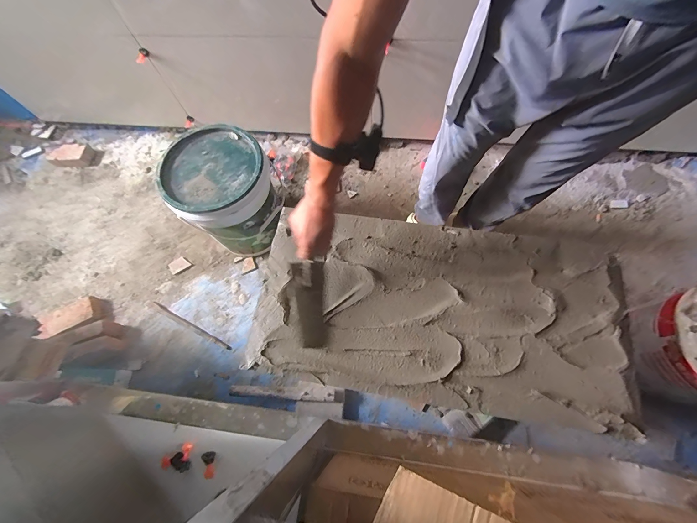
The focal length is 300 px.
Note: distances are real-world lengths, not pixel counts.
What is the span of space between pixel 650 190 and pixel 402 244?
121.5cm

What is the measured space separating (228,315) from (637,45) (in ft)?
3.79

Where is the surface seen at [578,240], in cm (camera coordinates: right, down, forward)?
(87.2, -8.0, 113.4)

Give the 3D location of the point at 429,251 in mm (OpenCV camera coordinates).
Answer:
(193, -23, 709)

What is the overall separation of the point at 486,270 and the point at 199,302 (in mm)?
972

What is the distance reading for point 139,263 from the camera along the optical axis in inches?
45.31

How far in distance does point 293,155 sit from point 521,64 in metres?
1.00

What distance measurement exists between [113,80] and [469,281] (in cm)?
170.3

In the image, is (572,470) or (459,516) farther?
(572,470)

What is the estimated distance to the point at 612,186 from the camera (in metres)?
1.21

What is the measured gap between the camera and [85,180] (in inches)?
48.84

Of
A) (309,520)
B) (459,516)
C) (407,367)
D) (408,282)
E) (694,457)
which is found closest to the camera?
(459,516)

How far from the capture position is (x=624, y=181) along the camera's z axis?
122.2cm

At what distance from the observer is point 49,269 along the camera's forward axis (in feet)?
3.69

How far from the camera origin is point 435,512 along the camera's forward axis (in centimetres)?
27.1

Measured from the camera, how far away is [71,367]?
0.92m

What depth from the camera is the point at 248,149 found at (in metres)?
0.90

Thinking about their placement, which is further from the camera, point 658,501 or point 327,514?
point 658,501

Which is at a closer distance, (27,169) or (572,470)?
(572,470)

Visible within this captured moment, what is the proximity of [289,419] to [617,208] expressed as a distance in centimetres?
142.0

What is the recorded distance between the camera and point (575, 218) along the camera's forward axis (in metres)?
1.18

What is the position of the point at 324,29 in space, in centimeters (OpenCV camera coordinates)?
(-2.8, -26.7, 34.4)

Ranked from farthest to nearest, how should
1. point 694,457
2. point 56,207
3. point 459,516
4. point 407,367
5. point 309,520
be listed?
1. point 56,207
2. point 694,457
3. point 407,367
4. point 309,520
5. point 459,516
